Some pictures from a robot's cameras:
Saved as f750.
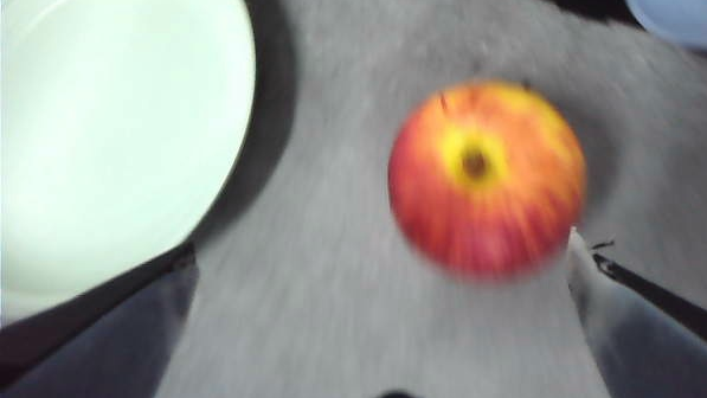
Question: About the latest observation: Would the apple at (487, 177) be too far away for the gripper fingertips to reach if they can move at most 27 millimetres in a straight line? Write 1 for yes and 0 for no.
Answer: 1

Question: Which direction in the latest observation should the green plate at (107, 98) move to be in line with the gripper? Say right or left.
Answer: right

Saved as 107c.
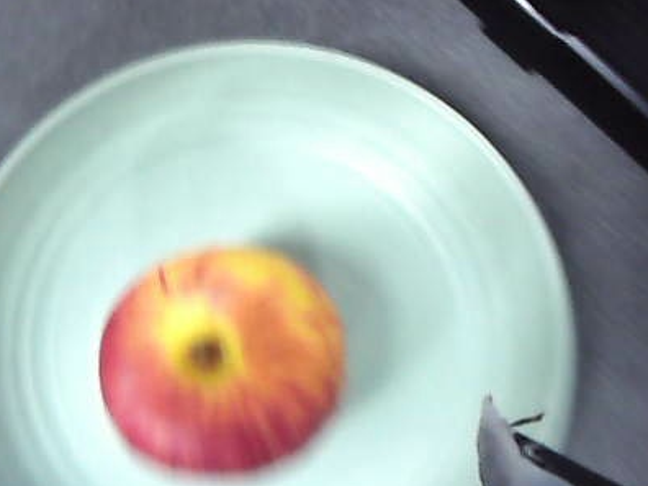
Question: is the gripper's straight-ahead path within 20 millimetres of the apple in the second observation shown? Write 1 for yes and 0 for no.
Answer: 1

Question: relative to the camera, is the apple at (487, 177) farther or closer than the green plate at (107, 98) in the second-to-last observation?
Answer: closer

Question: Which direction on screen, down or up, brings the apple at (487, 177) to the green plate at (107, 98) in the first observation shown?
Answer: up

